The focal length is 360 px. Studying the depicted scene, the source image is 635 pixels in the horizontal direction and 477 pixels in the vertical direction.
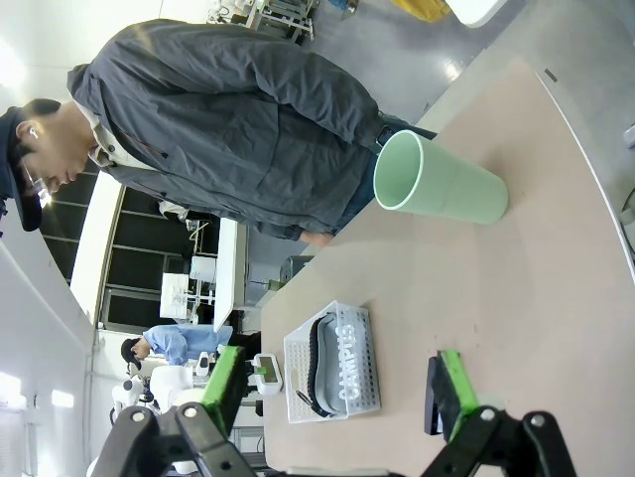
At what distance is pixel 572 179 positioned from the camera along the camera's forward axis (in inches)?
12.72

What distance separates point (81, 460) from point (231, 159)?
18.134 ft

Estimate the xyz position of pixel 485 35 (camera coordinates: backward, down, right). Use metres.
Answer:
(-1.465, -1.085, 0.860)

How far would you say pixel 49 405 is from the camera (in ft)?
9.289

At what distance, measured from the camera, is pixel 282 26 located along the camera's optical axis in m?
3.981

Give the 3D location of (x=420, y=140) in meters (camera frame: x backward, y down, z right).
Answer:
(-0.347, -0.110, 0.106)

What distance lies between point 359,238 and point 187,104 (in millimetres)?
433

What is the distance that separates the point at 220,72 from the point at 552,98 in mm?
509

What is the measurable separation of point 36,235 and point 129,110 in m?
3.065

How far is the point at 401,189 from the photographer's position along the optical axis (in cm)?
40.7

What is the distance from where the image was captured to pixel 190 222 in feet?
19.817

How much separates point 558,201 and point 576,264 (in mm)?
77

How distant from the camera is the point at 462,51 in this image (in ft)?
5.310

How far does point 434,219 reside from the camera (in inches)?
21.21

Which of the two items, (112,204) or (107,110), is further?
(112,204)

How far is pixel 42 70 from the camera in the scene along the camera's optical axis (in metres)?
3.403

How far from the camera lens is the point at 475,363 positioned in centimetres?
42.0

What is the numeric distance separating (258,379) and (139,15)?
4356mm

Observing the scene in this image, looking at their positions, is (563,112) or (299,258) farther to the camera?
(299,258)

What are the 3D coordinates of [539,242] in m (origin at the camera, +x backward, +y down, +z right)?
(-0.360, -0.005, 0.257)

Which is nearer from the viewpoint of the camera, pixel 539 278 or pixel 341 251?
pixel 539 278

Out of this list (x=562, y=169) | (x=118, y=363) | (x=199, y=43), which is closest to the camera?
(x=562, y=169)

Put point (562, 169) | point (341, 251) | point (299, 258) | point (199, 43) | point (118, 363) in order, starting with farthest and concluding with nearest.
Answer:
point (118, 363) > point (299, 258) > point (341, 251) > point (199, 43) > point (562, 169)
